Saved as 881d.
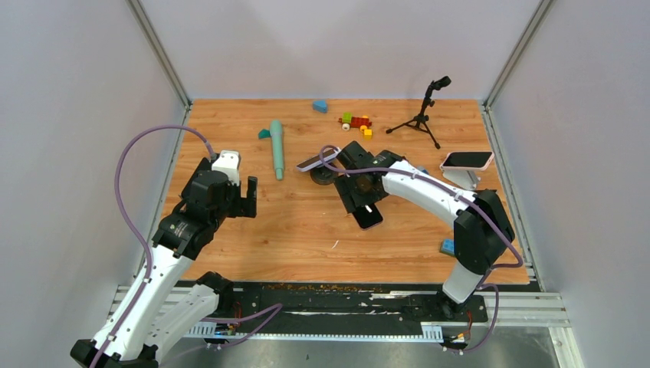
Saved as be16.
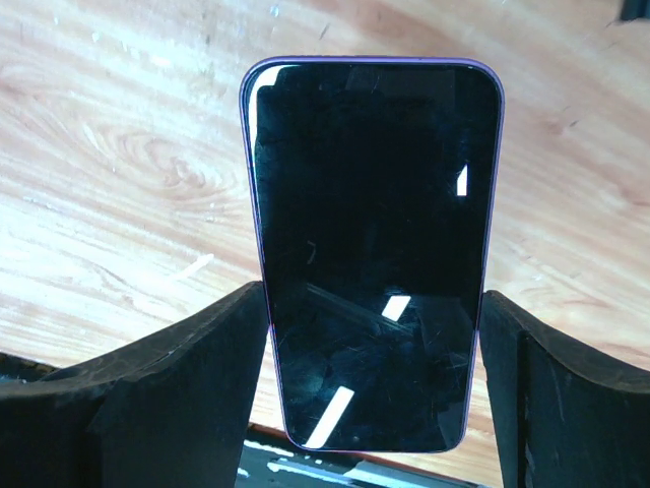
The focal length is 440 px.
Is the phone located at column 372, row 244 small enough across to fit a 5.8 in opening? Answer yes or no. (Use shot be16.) yes
